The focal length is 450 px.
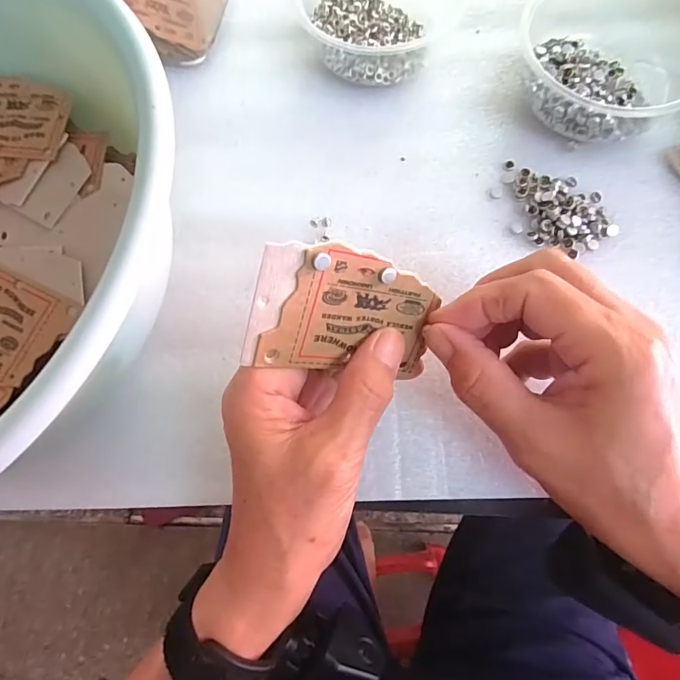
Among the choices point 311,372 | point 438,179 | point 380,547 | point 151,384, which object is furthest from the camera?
point 380,547

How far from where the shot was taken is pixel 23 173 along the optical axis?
259 mm

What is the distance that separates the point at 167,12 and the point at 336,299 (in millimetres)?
263

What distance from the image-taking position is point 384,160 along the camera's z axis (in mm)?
293

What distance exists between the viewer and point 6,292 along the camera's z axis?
0.803 feet

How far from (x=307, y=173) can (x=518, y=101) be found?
0.15 metres

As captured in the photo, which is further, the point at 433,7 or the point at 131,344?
the point at 433,7

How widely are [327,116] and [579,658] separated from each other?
49.3cm

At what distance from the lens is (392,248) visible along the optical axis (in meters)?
0.27

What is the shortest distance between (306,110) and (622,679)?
538 mm

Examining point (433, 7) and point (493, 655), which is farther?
point (493, 655)

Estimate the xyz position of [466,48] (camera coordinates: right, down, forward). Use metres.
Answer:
(0.089, -0.204, 0.314)

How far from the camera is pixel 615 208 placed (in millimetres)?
274

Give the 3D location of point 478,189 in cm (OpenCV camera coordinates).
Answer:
(8.7, -9.5, 28.2)

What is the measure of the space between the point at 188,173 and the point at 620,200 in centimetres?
26.2

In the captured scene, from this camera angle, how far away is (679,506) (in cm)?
16.0

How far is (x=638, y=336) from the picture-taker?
6.18 inches

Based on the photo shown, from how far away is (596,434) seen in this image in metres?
0.16

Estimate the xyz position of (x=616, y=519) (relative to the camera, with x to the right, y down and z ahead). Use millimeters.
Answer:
(102, 66, 165)

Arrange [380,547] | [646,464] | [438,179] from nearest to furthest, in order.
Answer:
[646,464]
[438,179]
[380,547]

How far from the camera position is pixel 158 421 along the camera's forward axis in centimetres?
25.5

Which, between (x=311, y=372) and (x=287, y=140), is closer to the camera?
(x=311, y=372)

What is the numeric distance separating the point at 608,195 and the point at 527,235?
61mm
